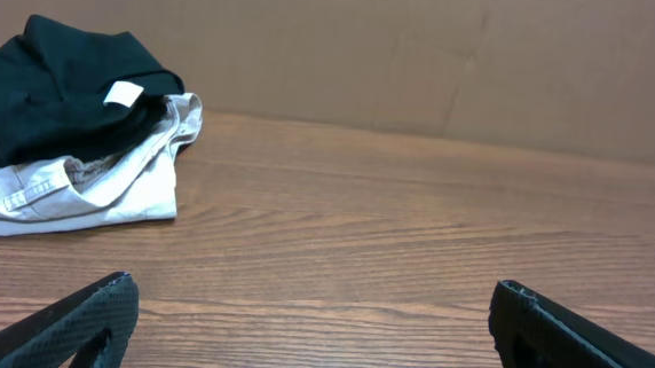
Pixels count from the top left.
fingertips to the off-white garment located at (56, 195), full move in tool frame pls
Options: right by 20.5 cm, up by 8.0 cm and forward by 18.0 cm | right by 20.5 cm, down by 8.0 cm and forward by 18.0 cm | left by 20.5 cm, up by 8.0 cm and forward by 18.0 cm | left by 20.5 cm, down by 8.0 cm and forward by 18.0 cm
left by 20.5 cm, down by 8.0 cm and forward by 18.0 cm
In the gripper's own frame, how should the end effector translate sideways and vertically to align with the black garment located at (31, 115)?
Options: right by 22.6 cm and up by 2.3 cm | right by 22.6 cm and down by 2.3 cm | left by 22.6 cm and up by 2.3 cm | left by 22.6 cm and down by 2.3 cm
left by 22.6 cm and down by 2.3 cm
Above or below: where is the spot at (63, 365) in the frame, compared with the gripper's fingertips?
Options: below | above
below
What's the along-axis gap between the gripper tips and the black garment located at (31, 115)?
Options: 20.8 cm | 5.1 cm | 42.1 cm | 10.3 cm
20.8 cm
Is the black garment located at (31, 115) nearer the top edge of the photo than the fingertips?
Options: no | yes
yes
